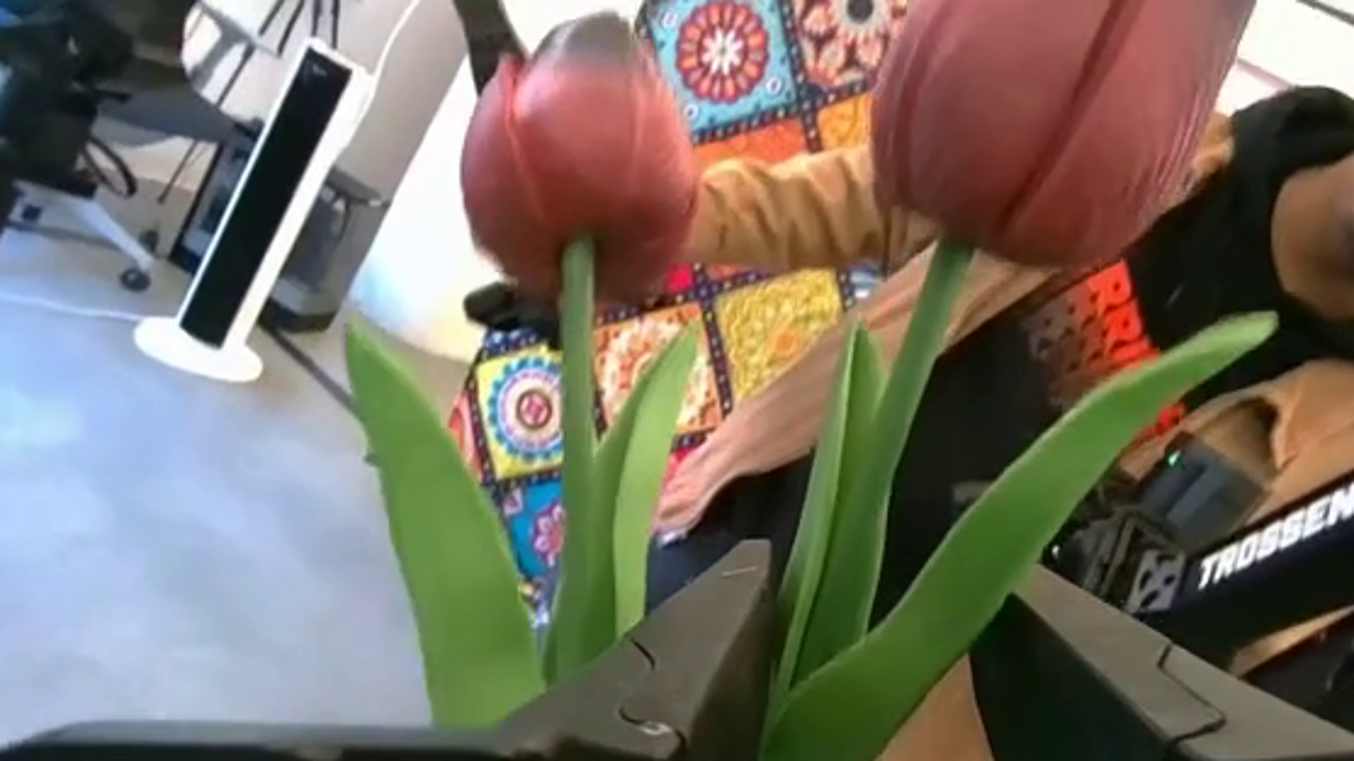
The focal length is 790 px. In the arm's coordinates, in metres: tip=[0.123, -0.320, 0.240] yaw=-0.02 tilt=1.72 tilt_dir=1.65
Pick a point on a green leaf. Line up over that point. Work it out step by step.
Green leaf: at (443, 521)
Spot straight below the gripper: (850, 582)
Error right in the image ≈ -0.053 m
Error up in the image ≈ 0.012 m
Image right, in the arm's axes = (cos(yaw), sin(yaw)) = (cos(-0.02), sin(-0.02)) = (1.000, -0.020)
Image up, in the arm's axes = (-sin(yaw), cos(yaw)) = (0.020, 1.000)
Move = error right × image right + error up × image up = -0.053 × (1.000, -0.020) + 0.012 × (0.020, 1.000) = (-0.053, 0.013) m
Goal = tip + move = (0.123, -0.320) + (-0.053, 0.013) = (0.070, -0.307) m
Distance to move = √((-0.053)² + 0.013²) = 0.055 m
Lined up to begin with (within 0.02 m)? 0.055 ≥ 0.02, so no
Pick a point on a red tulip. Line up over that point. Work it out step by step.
Red tulip: at (1044, 100)
Spot straight below the gripper: (850, 582)
Error right in the image ≈ -0.018 m, ignoring height (the point only appears right of the landing spot because of the viewpoint)
Error up in the image ≈ -0.009 m, ignoring height (the point only appears above the landing spot because of the viewpoint)
Image right, in the arm's axes = (cos(yaw), sin(yaw)) = (cos(-0.02), sin(-0.02)) = (1.000, -0.020)
Image up, in the arm's axes = (-sin(yaw), cos(yaw)) = (0.020, 1.000)
Move = error right × image right + error up × image up = -0.018 × (1.000, -0.020) + (-0.009) × (0.020, 1.000) = (-0.018, -0.009) m
Goal = tip + move = (0.123, -0.320) + (-0.018, -0.009) = (0.105, -0.329) m
Distance to move = √((-0.018)² + (-0.009)²) = 0.02012 m
Lined up to begin with (within 0.02 m)? 0.02012 ≥ 0.02, so no
